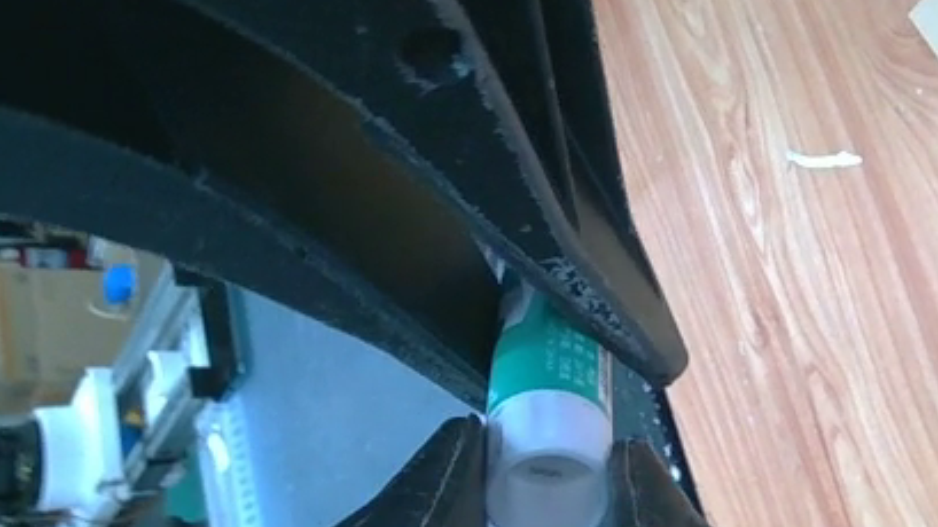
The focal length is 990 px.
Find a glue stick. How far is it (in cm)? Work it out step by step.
Location: (546, 484)
Endpoints: (488, 413), (610, 417)
Apparent span = sqrt((610 - 488)^2 + (417 - 413)^2) = 122 px
Physical span: about 1.8 cm
Distance from the camera = focal length * physical span / apparent span = 990 * 1.8 / 122 = 14.6 cm
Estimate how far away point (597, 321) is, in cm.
15.4
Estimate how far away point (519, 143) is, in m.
0.128
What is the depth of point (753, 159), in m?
0.377
